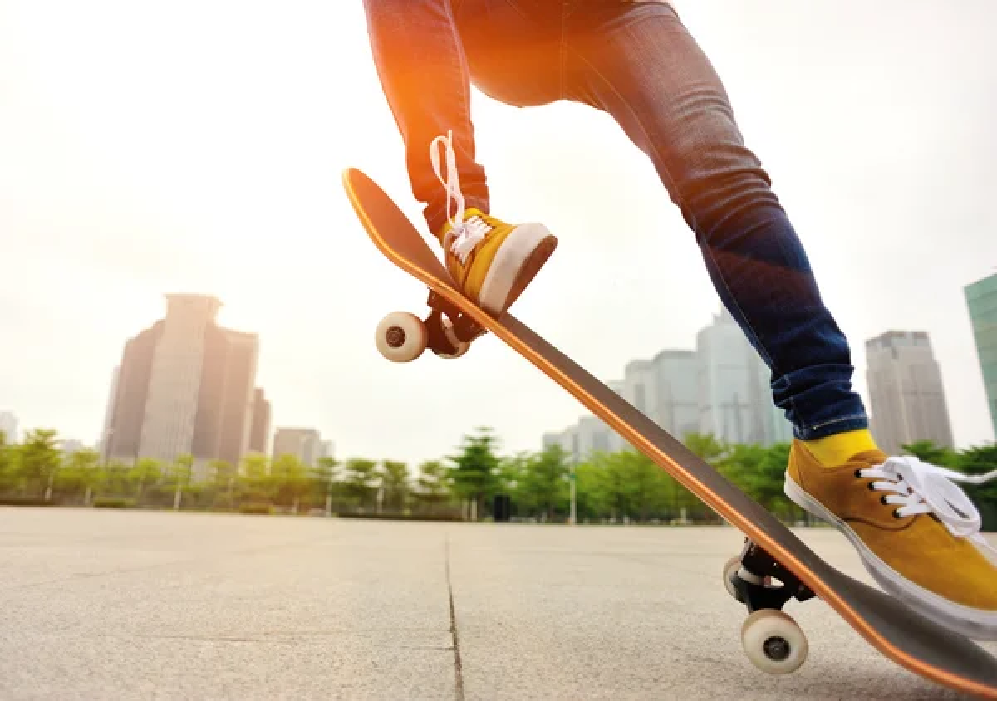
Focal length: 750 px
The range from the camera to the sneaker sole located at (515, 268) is 722 mm.
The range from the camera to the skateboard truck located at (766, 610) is 586 mm.
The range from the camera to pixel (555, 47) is 824 mm.
